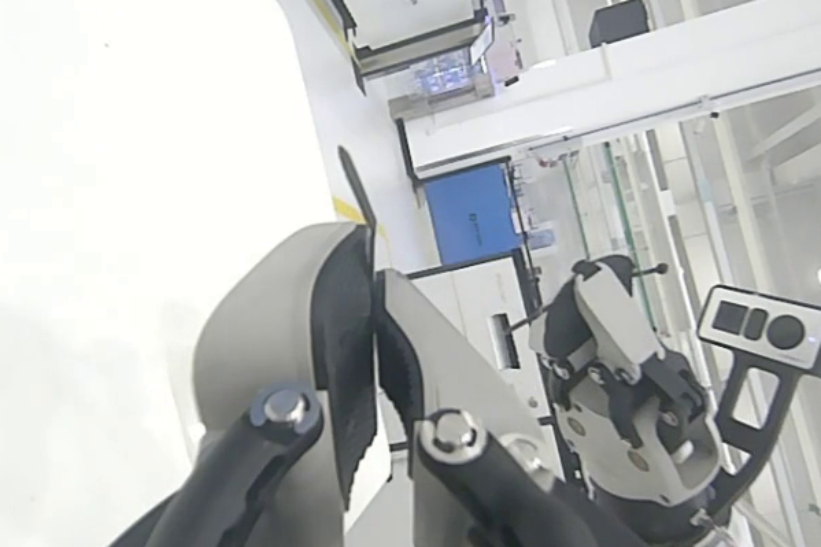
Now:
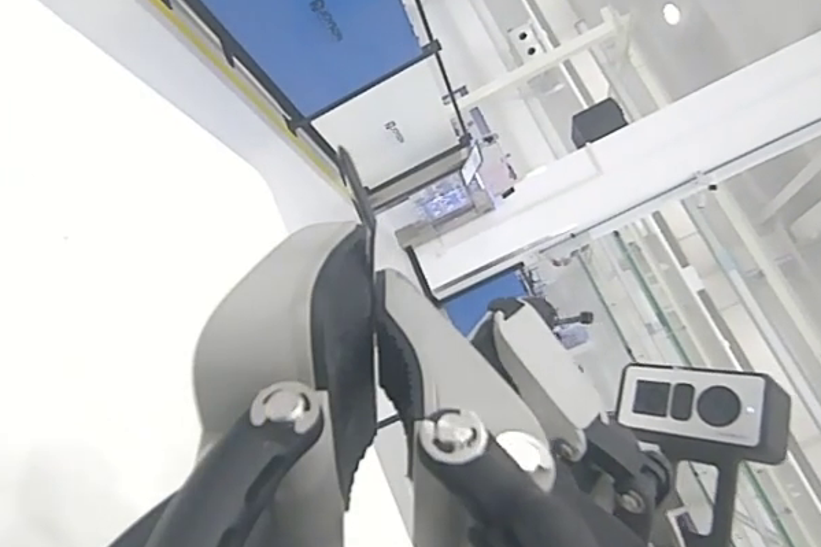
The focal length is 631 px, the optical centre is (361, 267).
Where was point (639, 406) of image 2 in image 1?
moved
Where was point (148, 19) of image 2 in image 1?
out of view
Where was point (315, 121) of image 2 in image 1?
out of view
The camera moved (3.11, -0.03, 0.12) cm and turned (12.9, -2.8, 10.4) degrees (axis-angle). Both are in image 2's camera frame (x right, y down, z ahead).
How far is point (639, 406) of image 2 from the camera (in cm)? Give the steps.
Match in image 1: it moved, so can't triangulate
Depth by eye ≈ 33.7 cm
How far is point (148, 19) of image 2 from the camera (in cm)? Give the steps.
Match in image 1: out of view, so can't triangulate
Depth by eye ≈ 264.0 cm
